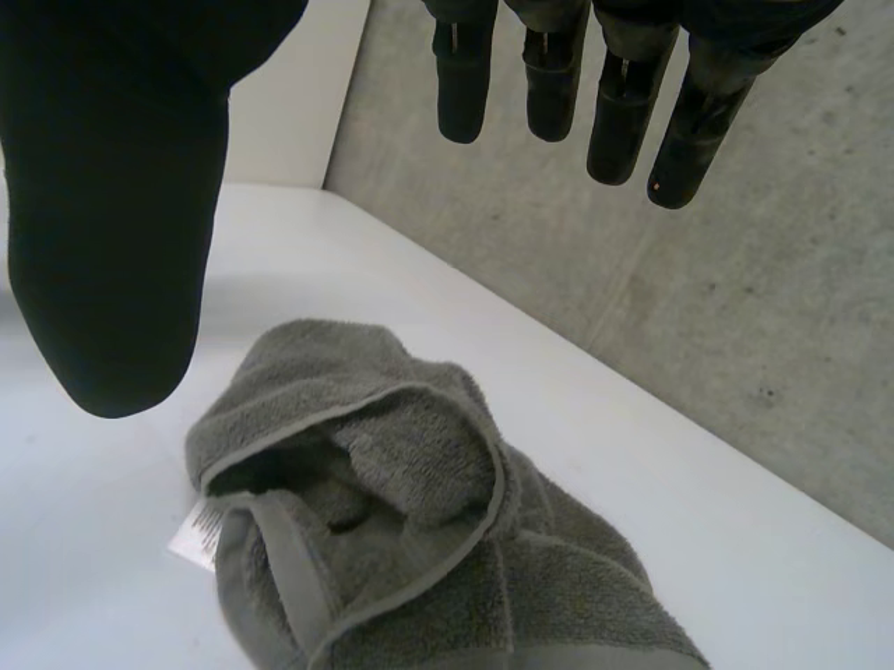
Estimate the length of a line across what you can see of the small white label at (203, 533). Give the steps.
Real span ≈ 3.2 cm
Endpoints: (190, 559), (218, 507)
Apparent span = √((218 - 190)² + (559 - 507)²) = 59 px
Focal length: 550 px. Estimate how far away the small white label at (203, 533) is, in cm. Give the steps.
Distance = focal length × real span / apparent span = 550 × 3.2 / 59 = 29.8 cm
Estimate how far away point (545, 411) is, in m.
0.568
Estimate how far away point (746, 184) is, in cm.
60.0
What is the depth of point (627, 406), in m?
0.639
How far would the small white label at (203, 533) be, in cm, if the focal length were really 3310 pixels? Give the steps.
Distance = focal length × real span / apparent span = 3310 × 3.2 / 59 = 179.5 cm
